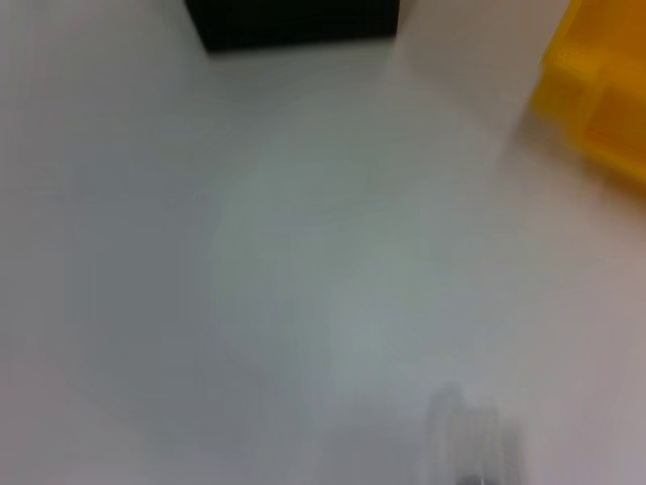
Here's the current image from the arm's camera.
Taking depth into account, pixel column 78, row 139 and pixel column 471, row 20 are 5.8 inches apart.
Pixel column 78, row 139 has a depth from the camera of 8.7 inches.
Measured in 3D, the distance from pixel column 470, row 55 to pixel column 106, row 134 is 5.3 inches.
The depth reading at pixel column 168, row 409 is 7.7 inches.
